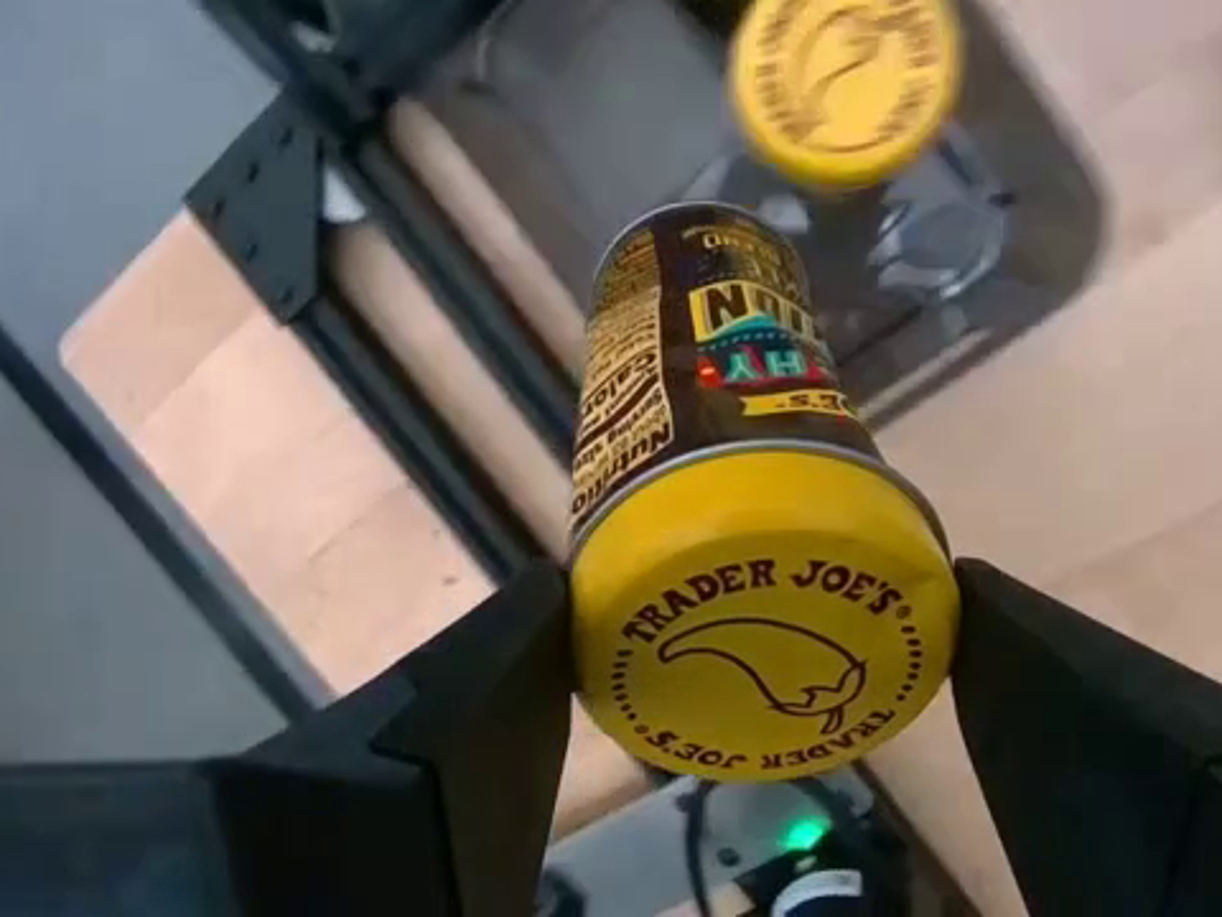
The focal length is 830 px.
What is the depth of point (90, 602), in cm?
138.1
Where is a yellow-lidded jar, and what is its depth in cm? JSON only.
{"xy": [737, 485], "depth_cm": 8.5}
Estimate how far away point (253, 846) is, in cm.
3.8
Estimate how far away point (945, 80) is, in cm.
18.3
